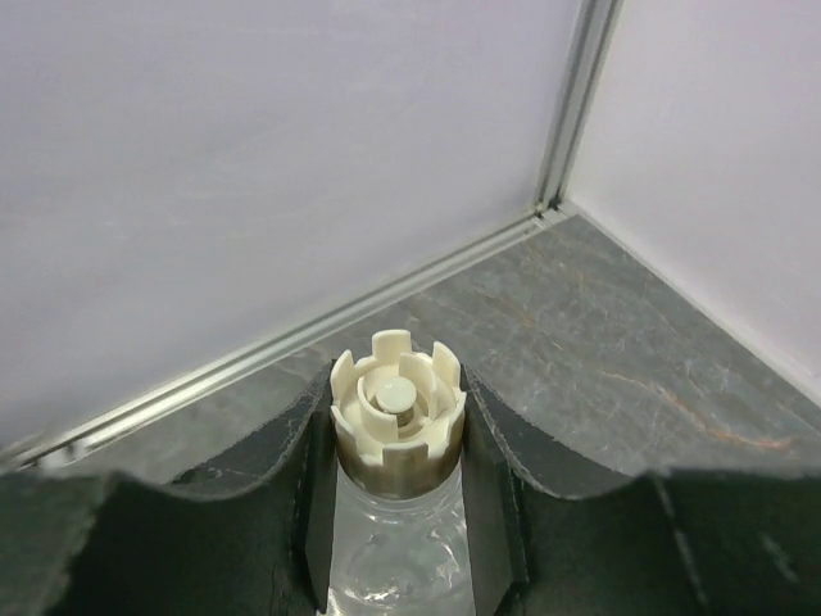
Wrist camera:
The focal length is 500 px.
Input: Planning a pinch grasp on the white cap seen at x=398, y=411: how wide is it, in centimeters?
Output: 3.0 centimeters
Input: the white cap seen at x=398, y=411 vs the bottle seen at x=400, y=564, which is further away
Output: the bottle
